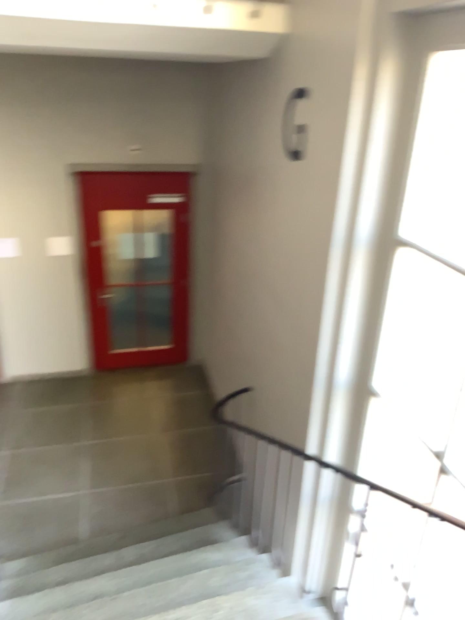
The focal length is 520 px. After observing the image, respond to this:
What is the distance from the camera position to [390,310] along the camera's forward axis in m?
2.72

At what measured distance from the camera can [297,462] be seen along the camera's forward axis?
3.43 m

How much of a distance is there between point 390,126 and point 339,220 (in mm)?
496

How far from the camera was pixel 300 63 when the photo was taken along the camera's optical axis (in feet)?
9.56

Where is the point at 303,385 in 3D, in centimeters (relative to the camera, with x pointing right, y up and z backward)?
(43, -47, -321)

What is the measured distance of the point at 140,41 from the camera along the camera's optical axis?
301 centimetres

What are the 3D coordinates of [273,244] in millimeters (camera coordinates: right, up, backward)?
(277, 439, -3604)

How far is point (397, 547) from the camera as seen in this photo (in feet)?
8.30

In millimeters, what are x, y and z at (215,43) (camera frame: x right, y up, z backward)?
(-109, 1606, -3170)

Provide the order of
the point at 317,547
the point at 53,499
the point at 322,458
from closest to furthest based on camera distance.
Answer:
the point at 322,458 → the point at 317,547 → the point at 53,499

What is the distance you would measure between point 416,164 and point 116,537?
335 centimetres

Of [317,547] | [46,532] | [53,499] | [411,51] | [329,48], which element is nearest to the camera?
[411,51]

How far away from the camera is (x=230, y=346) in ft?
16.0

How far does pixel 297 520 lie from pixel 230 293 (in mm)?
2091

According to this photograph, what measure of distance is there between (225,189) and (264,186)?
1125 millimetres

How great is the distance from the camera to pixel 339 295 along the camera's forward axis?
9.17 ft

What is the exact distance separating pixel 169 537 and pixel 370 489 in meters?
2.17

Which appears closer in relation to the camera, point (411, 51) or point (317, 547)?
point (411, 51)

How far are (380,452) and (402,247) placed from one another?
1057 mm

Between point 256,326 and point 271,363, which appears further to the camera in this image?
point 256,326

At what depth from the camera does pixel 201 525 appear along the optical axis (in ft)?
13.5

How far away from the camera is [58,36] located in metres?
2.78
